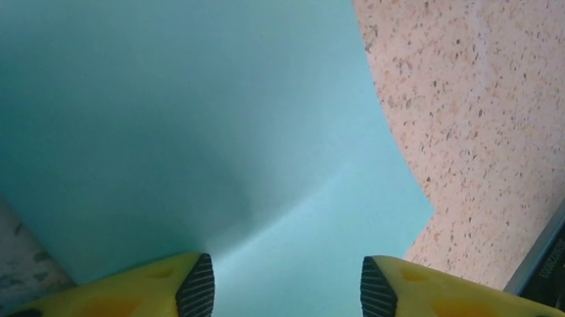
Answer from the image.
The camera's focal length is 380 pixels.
the flat paper seen at (184, 74) horizontal side vs hand:
Left
the flat paper seen at (184, 74) approach-axis distance ahead of gripper:
0.4in
